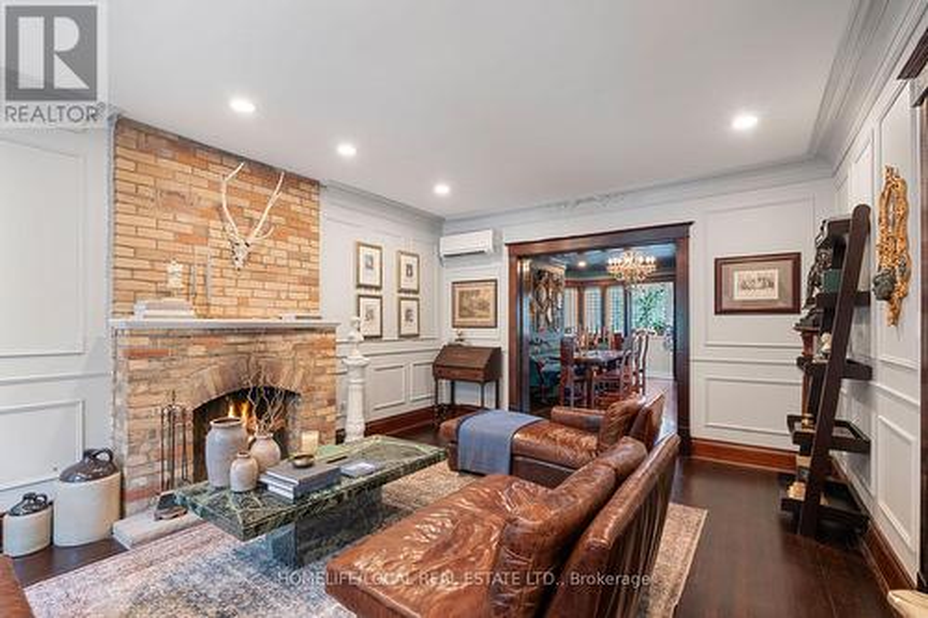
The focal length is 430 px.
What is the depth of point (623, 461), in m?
1.79
